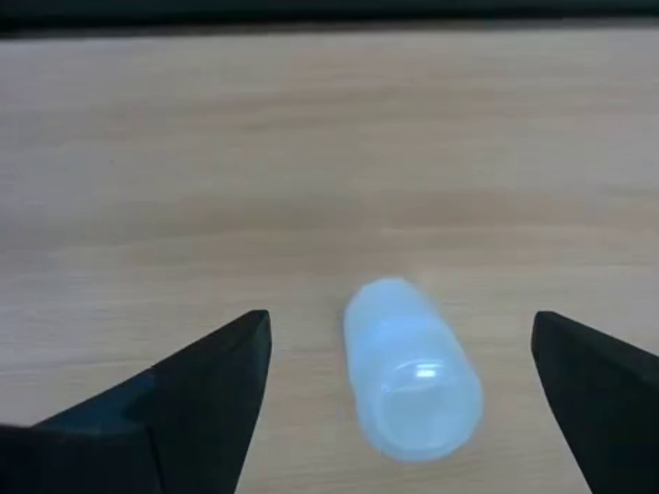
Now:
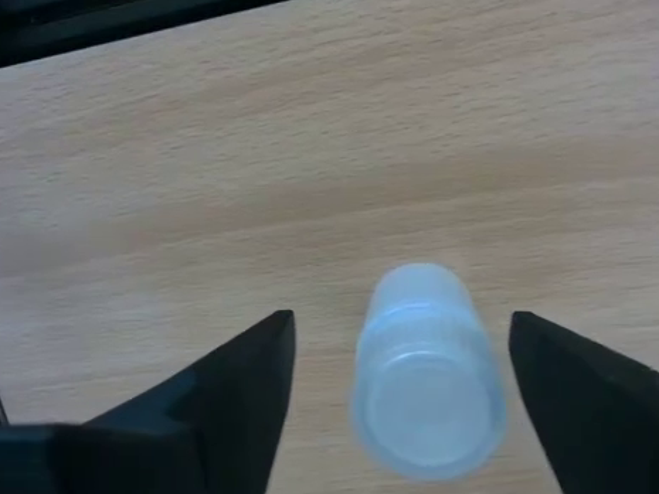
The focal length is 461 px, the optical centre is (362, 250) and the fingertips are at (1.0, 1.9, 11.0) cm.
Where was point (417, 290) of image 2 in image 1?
[399, 304]
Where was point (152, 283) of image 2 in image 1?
[130, 276]
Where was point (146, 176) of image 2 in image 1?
[138, 171]
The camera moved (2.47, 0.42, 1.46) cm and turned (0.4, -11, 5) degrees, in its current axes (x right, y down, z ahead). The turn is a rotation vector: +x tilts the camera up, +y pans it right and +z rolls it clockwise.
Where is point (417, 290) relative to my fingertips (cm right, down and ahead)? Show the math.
In image 1: (399, 304)
Lens distortion: small
Without the rotation = (399, 304) rotated by (-0.4, 11, -5) degrees = (496, 302)
Parallax in x = 496 - 417 = 79 px
Pixels from centre = 496 - 362 = 134 px
Depth = (focal length * move right - pixels from centre * move ahead) / parallax = (461 * 2.47 - 134 * 1.46) / 79 = (1138.67 - 195.64) / 79 = 943.03 / 79 = 11.9 cm
Right of the camera = (x - centre x) * depth / focal length = (417 - 362) * 11.9 / 461 = 1.4 cm
Down from the camera = (y - centre y) * depth / focal length = (290 - 250) * 11.9 / 461 = 1.0 cm
Offset = (right, down, depth) - fingertips = (1.4, 1.0, 11.9) - (1.0, 1.9, 11.0) = (0.4, -0.9, 0.9) cm
Would the fingertips close on that exact spot? maybe
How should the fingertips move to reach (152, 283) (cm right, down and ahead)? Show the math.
In image 1: (130, 276)
Lens distortion: small
Without the rotation = (130, 276) rotated by (-0.4, 11, -5) degrees = (235, 292)
Parallax in x = 235 - 152 = 83 px
Pixels from centre = 235 - 362 = -127 px
Depth = (focal length * move right - pixels from centre * move ahead) / parallax = (461 * 2.47 - (-127) * 1.46) / 83 = (1138.67 - (-185.42)) / 83 = 1324.09 / 83 = 16.0 cm
Right of the camera = (x - centre x) * depth / focal length = (152 - 362) * 16.0 / 461 = -7.3 cm
Down from the camera = (y - centre y) * depth / focal length = (283 - 250) * 16.0 / 461 = 1.1 cm
Offset = (right, down, depth) - fingertips = (-7.3, 1.1, 16.0) - (1.0, 1.9, 11.0) = (-8.3, -0.8, 5.0) cm
Would the fingertips close on that exact spot? no
